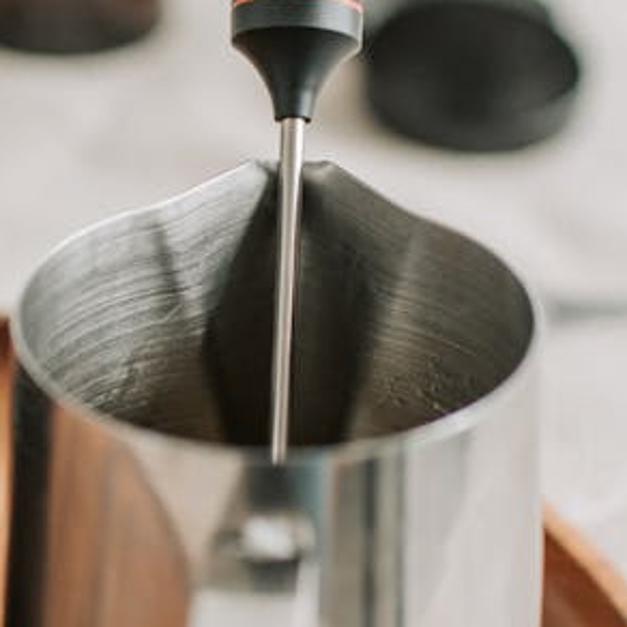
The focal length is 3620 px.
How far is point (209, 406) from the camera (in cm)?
65.1
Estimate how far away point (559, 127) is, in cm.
97.4
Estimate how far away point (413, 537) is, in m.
0.567
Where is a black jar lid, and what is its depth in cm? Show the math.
Pixel: (469, 63)
Edges: (366, 33), (576, 97)
Apparent span = sqrt((576 - 366)^2 + (97 - 33)^2) = 220 px
Physical span ≈ 5.9 cm
Depth = focal length * physical span / apparent span = 3620 * 5.9 / 220 = 97.1 cm
